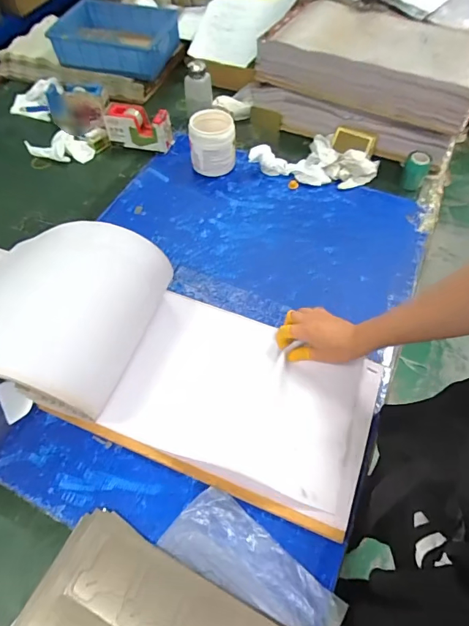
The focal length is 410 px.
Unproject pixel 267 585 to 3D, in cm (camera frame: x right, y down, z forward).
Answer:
(4.0, 32.5, 48.8)

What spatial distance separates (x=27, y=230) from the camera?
82.2 centimetres

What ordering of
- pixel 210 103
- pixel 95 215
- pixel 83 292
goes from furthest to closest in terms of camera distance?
1. pixel 210 103
2. pixel 95 215
3. pixel 83 292

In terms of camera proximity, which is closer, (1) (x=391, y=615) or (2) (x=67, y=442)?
(1) (x=391, y=615)

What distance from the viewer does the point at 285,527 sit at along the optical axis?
1.727 feet

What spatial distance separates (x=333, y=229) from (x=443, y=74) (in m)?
0.372

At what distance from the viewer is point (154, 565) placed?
492 mm

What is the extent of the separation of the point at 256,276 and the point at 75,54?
723 mm

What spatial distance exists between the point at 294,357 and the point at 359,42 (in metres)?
0.725

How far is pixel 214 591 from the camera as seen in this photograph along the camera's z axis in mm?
483

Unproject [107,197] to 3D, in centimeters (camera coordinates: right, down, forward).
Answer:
(-27.9, -25.3, 89.6)

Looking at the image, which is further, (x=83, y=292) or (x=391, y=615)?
(x=83, y=292)

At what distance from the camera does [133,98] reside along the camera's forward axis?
1.044 m

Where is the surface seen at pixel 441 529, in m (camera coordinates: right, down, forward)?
(0.180, 0.188, 0.355)

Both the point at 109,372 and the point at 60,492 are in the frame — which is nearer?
the point at 60,492

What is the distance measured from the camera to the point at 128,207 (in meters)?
0.842

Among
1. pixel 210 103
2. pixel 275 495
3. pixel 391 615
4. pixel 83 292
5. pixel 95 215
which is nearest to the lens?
pixel 391 615

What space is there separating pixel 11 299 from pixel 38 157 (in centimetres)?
49.4

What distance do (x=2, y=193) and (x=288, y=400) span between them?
2.437ft

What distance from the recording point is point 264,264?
772mm

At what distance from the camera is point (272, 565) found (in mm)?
500

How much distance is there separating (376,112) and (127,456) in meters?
0.847

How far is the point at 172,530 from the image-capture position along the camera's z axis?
20.47 inches
